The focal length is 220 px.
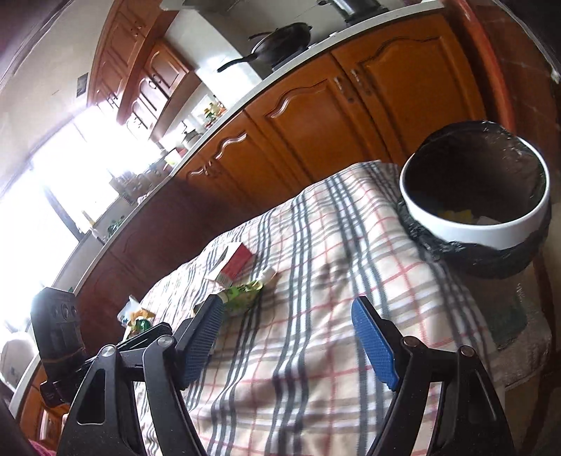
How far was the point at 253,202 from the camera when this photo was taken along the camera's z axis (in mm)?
1269

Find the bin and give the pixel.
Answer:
(473, 225)

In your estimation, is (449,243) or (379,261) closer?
(449,243)

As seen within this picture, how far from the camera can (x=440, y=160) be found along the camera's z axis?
0.233m

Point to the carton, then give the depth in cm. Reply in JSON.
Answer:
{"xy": [235, 263], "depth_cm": 36.8}

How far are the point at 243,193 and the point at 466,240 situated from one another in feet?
3.942

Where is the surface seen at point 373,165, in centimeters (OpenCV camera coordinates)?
(16.9, -14.1, 36.8)

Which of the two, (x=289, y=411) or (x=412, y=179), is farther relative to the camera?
(x=412, y=179)

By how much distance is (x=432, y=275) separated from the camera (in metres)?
0.150

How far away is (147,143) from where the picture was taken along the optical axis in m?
1.673

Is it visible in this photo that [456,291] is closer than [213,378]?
Yes

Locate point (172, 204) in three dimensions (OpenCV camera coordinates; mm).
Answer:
(-811, -251, 1400)

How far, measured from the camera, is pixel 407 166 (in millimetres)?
240

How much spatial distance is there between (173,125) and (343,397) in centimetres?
229.4

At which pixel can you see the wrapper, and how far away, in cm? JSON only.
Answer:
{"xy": [242, 291], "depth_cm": 27.4}

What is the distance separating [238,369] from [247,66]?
1283 mm

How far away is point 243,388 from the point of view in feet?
0.571

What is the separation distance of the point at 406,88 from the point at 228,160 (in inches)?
36.19

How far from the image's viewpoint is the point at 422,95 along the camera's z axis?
0.494m

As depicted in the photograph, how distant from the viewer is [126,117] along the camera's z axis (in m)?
1.399
